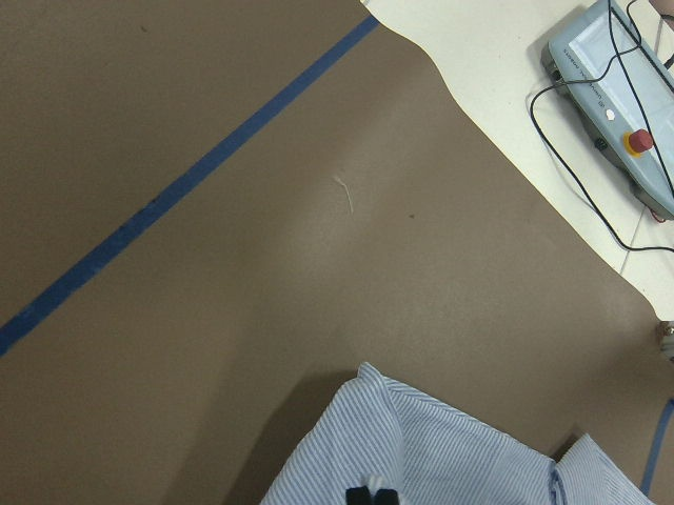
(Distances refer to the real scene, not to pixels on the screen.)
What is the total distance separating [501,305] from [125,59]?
0.299 meters

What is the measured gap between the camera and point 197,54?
30.8 cm

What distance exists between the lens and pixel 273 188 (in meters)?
0.305

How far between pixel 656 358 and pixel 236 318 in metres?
0.373

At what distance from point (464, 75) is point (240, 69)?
13.89 inches

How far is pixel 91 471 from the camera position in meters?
0.222

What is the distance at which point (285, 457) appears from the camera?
0.263 meters

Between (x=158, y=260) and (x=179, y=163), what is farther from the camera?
(x=179, y=163)

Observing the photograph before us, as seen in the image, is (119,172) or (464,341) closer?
(119,172)

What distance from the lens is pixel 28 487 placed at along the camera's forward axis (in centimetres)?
21.0

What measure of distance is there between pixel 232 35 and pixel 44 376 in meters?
0.234

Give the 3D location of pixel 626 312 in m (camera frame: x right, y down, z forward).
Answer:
(0.250, 0.050, 0.424)

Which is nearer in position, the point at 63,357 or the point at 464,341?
the point at 63,357

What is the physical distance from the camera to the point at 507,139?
58.5 centimetres

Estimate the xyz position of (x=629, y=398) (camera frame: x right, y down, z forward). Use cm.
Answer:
(23.7, 11.6, 39.7)

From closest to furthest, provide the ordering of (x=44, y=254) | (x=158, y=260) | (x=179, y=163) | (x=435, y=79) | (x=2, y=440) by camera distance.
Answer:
(x=2, y=440)
(x=44, y=254)
(x=158, y=260)
(x=179, y=163)
(x=435, y=79)

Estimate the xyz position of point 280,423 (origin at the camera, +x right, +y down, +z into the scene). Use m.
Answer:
(-0.031, 0.092, 0.266)

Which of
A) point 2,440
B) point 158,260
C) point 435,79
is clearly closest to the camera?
point 2,440

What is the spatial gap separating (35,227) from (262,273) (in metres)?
0.117

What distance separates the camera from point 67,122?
0.261 metres

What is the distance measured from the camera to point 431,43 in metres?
0.572

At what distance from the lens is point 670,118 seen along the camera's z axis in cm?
70.8

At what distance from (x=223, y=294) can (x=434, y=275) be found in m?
0.149
